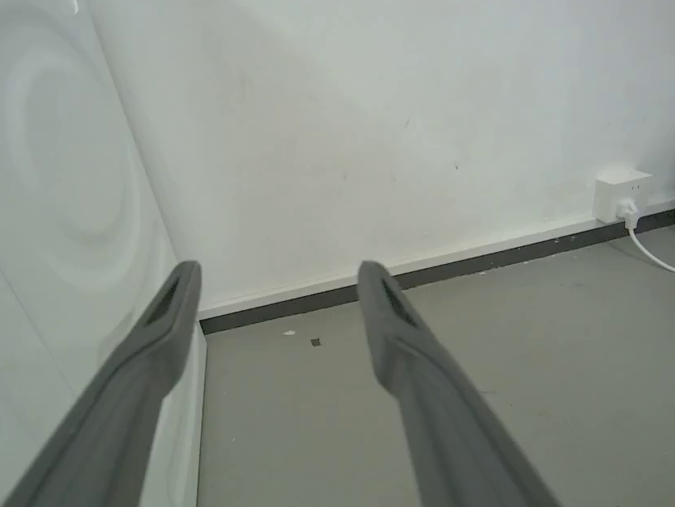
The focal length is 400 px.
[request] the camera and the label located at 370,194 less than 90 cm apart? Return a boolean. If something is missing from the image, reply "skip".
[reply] skip
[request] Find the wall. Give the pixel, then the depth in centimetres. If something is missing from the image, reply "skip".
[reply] 362,109, 71.3 cm
